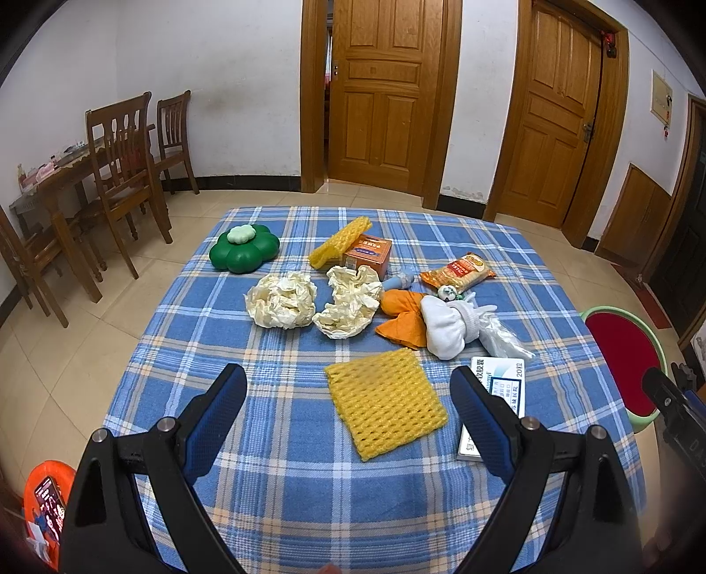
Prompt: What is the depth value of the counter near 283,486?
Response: Estimated at 15.3 centimetres.

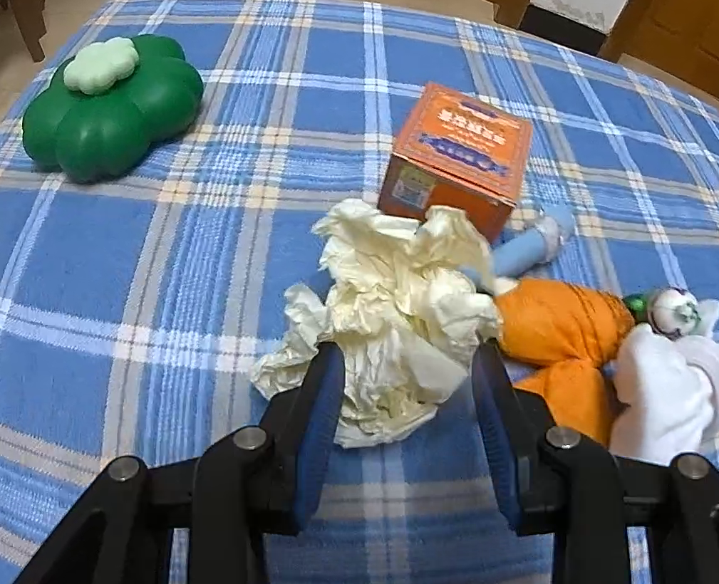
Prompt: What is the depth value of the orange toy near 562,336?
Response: Estimated at 13.2 centimetres.

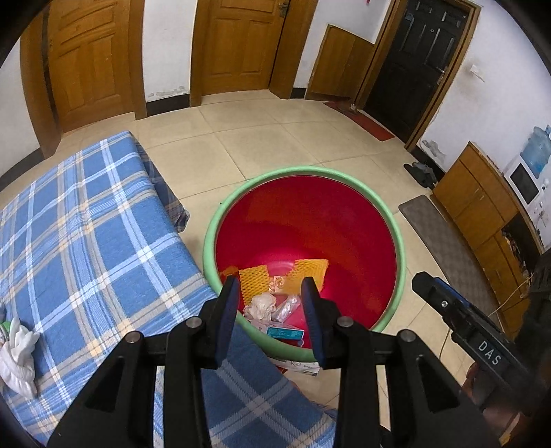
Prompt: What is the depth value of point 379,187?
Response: Estimated at 123.8 centimetres.

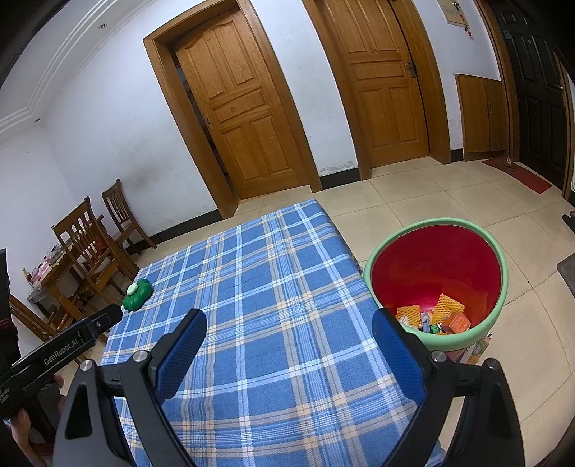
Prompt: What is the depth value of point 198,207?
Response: Estimated at 203.0 centimetres.

